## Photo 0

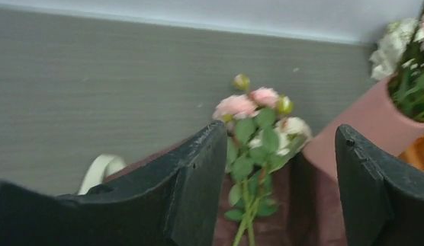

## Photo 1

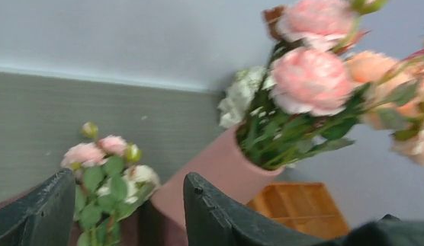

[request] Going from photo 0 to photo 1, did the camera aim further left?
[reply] no
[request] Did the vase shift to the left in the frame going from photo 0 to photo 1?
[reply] yes
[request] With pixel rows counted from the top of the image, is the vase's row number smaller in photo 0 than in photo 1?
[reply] yes
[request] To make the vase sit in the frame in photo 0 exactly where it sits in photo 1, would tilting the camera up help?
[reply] yes
